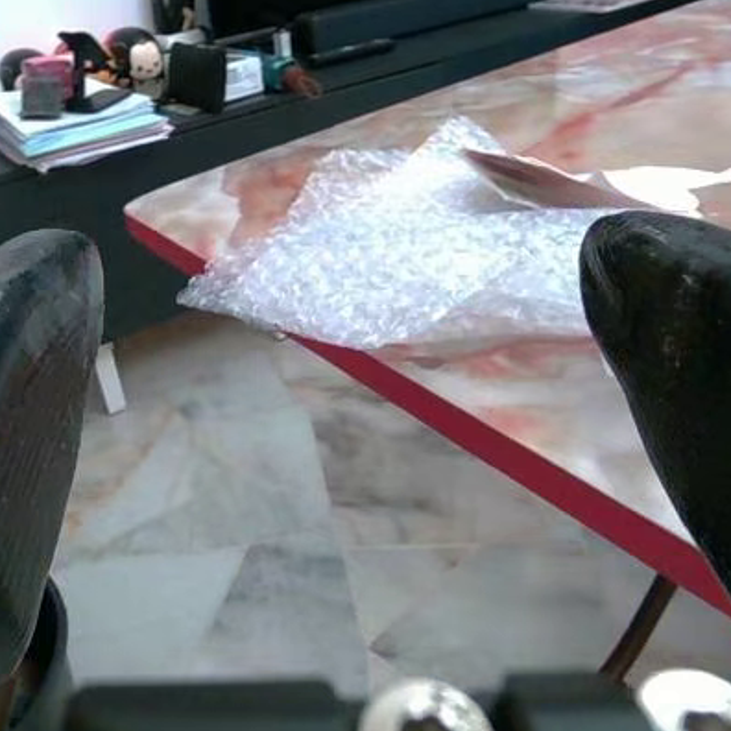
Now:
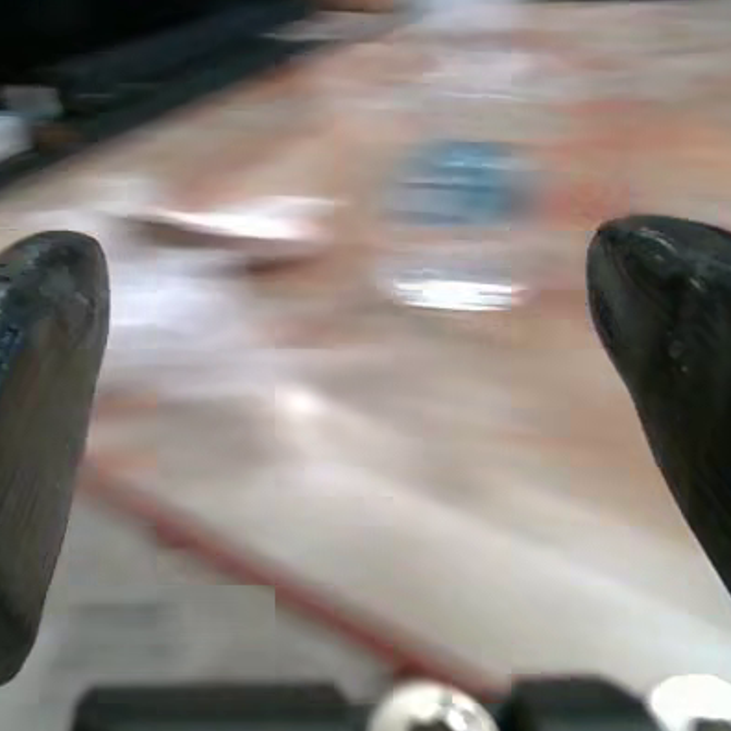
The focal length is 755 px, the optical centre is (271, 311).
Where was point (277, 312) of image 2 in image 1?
hidden
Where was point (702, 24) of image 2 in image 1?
out of view
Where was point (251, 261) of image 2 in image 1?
hidden
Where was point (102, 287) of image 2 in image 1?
on the gripper
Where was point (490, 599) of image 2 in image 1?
out of view
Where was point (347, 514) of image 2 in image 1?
out of view
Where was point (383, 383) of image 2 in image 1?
out of view
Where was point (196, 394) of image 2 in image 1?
hidden
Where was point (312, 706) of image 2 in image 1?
on the gripper
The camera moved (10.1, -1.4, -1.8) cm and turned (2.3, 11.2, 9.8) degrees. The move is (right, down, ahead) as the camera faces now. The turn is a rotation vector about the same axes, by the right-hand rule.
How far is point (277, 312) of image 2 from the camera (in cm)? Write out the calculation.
In image 1: hidden, so can't triangulate
Estimated depth: about 34.5 cm
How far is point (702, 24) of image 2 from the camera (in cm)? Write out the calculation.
In image 1: out of view, so can't triangulate
Estimated depth: about 83.1 cm
